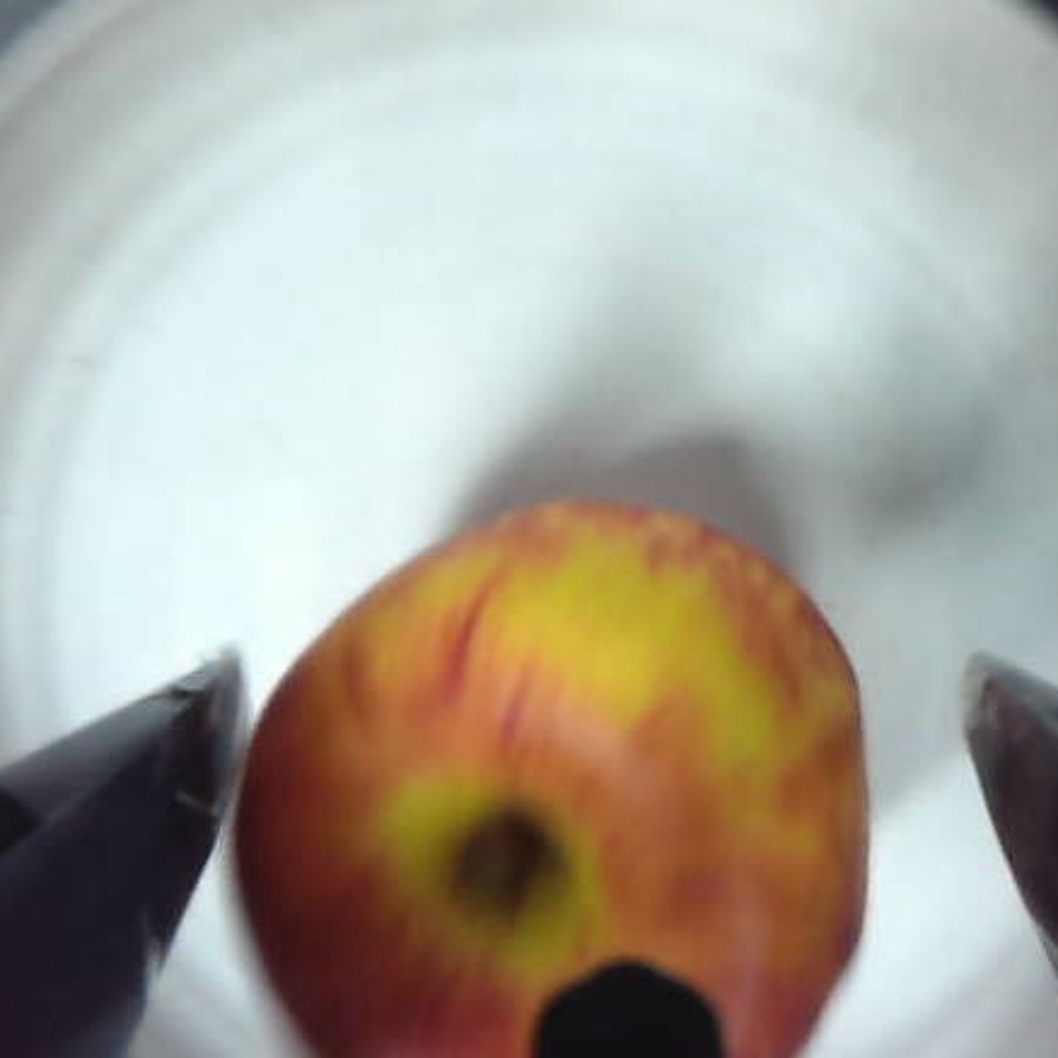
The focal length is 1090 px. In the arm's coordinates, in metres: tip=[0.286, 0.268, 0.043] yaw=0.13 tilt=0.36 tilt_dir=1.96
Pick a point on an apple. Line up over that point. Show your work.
Apple: at (571, 795)
Spot straight below the gripper: (610, 685)
Offset right in the picture: about 0.000 m
Offset up in the picture: about -0.003 m
Picture right, in the arm's axes = (cos(yaw), sin(yaw)) = (cos(0.13), sin(0.13)) = (0.992, 0.130)
Picture up, in the arm's axes = (-sin(yaw), cos(yaw)) = (-0.130, 0.992)
Move = offset right * picture right + offset up * picture up = 0.000 * (0.992, 0.130) + (-0.003) * (-0.130, 0.992) = (0.000, -0.003) m
Goal = tip + move = (0.286, 0.268) + (0.000, -0.003) = (0.286, 0.265) m
Distance to move = sqrt(0.000^2 + (-0.003)^2) = 0.003 m
Lined up before moving (within 0.02 m)? 0.003 < 0.02, so yes
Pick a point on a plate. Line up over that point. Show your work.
Plate: at (547, 189)
Spot straight below the gripper: (610, 685)
Offset right in the picture: about -0.013 m
Offset up in the picture: about 0.066 m
Picture right, in the arm's axes = (cos(yaw), sin(yaw)) = (cos(0.13), sin(0.13)) = (0.992, 0.130)
Picture up, in the arm's axes = (-sin(yaw), cos(yaw)) = (-0.130, 0.992)
Move = offset right * picture right + offset up * picture up = -0.013 * (0.992, 0.130) + 0.066 * (-0.130, 0.992) = (-0.021, 0.064) m
Goal = tip + move = (0.286, 0.268) + (-0.021, 0.064) = (0.265, 0.332) m
Distance to move = sqrt((-0.021)^2 + 0.064^2) = 0.067 m
Lined up before moving (within 0.02 m)? 0.067 >= 0.02, so no
